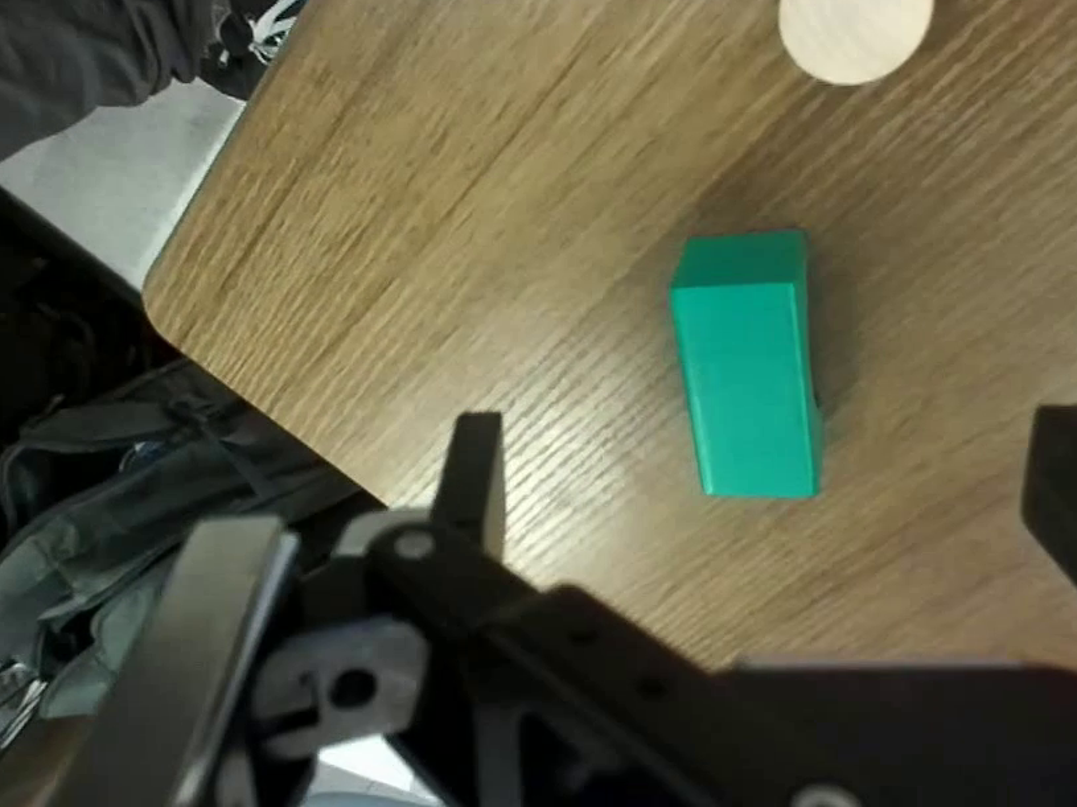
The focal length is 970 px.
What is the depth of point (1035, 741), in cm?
8.4
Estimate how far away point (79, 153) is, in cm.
102.9
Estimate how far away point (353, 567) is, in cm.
11.4
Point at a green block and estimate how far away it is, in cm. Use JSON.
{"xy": [738, 287], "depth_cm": 21.3}
